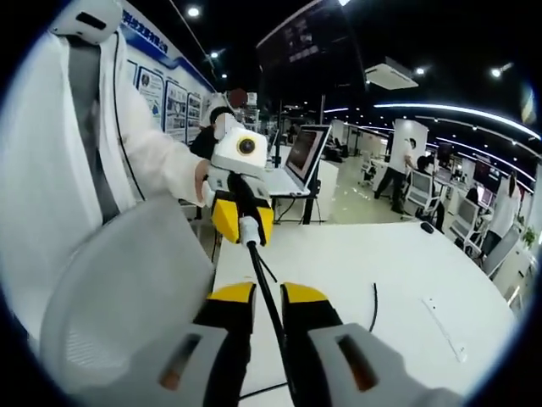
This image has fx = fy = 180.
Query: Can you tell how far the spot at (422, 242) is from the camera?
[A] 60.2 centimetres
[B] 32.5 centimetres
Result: A
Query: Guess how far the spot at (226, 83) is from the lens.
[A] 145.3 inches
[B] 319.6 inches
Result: A
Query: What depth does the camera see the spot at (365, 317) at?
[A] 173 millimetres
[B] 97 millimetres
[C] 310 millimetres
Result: C
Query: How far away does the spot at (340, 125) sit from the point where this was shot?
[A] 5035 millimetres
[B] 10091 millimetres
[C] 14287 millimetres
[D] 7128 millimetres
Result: A
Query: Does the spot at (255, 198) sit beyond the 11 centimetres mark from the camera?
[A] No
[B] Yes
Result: B
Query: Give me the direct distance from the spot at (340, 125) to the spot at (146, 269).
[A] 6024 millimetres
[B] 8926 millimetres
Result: A
